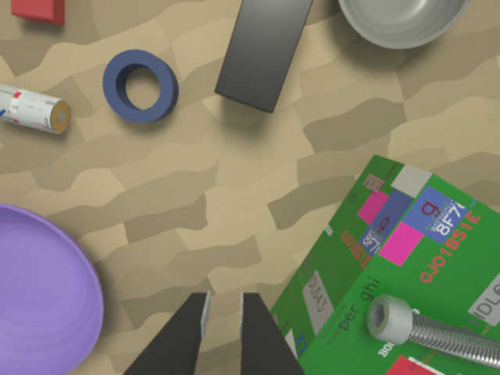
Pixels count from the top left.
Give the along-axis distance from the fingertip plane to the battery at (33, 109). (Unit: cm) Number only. 10.6
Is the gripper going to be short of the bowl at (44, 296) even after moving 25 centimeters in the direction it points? No
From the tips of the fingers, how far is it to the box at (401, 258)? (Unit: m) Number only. 0.110
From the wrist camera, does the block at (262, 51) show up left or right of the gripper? right
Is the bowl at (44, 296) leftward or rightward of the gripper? left
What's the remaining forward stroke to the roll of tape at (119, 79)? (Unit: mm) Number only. 119
